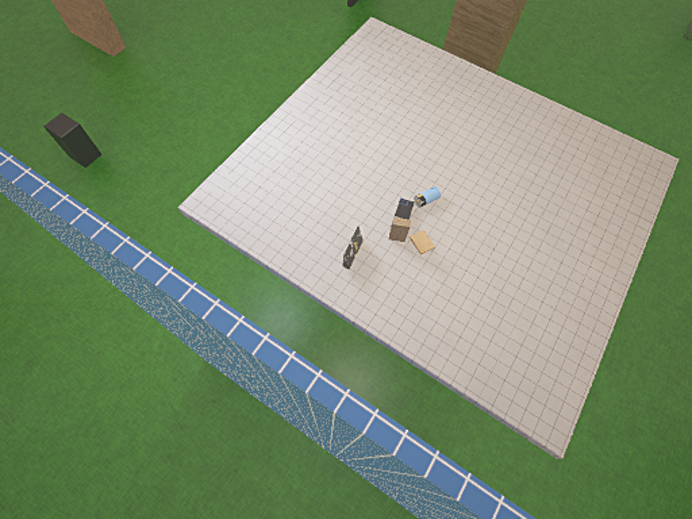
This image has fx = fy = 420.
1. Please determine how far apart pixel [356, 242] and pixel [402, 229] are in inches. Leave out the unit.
4.4
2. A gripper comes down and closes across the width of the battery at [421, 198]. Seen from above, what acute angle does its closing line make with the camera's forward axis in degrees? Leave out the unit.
31
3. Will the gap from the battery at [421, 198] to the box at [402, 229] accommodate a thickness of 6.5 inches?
no
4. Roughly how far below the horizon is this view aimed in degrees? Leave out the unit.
64
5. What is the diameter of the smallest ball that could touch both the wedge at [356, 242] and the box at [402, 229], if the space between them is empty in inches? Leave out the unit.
2.4
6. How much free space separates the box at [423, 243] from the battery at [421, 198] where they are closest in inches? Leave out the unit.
2.4
